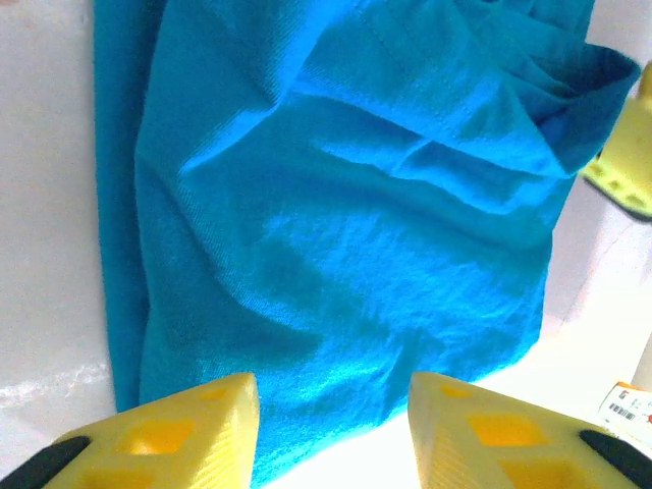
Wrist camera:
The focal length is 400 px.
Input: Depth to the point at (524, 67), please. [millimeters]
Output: 165
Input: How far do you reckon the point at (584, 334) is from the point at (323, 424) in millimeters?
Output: 334
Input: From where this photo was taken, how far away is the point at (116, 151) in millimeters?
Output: 106
